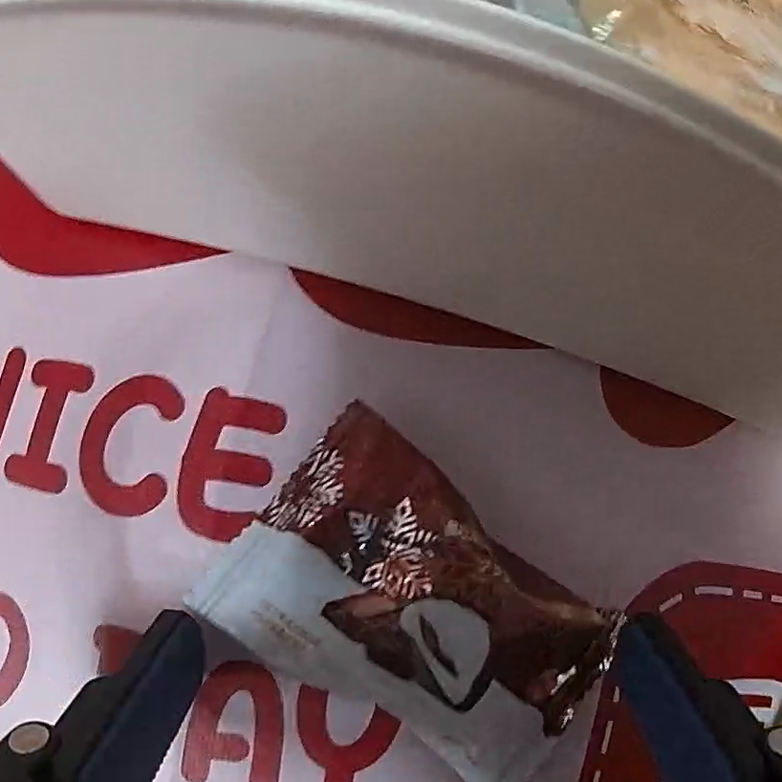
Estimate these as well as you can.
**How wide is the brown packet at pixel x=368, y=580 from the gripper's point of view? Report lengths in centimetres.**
I'd put it at 4.3 centimetres.

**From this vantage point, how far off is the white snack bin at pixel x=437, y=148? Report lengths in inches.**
It's 2.8 inches away.

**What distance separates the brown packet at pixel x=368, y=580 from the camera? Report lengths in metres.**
About 0.111 metres from the camera.

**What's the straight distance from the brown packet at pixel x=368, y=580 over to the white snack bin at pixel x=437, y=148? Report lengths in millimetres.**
Somewhere around 77 millimetres.

